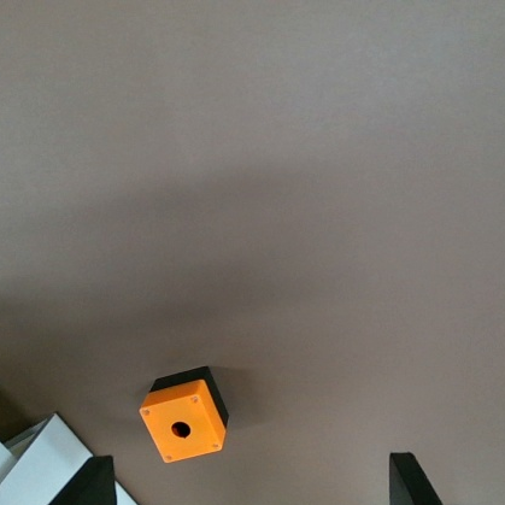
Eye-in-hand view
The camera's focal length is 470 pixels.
So how far away from us is the orange box at column 182, row 410 in this picture?
Options: 2.428 metres | 0.860 metres | 1.445 metres | 0.512 metres
Answer: 0.512 metres
Confirm or deny: the orange box at column 182, row 410 is wider than 0.04 metres.
Options: No | Yes
Answer: Yes
